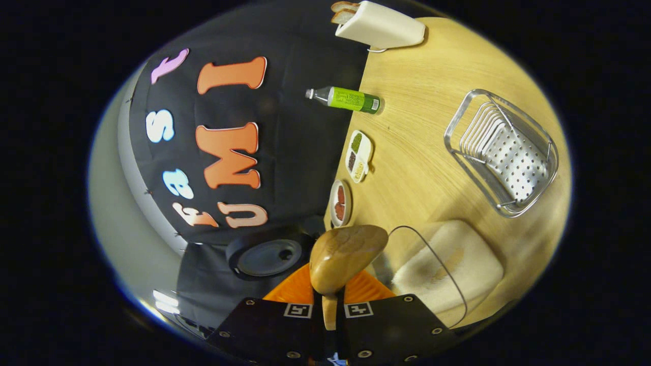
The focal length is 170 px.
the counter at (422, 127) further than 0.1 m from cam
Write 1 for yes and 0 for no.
1
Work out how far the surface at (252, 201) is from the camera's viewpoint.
It's 0.849 m away.
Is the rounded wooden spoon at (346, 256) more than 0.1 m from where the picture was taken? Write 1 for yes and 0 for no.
0
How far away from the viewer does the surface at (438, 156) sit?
Roughly 0.234 m.
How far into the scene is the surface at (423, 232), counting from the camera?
0.255 m from the camera.
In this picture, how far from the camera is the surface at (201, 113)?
0.471 m.
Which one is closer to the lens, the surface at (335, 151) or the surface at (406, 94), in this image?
Going with the surface at (406, 94).
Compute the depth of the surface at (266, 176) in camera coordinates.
0.768 m, roughly.
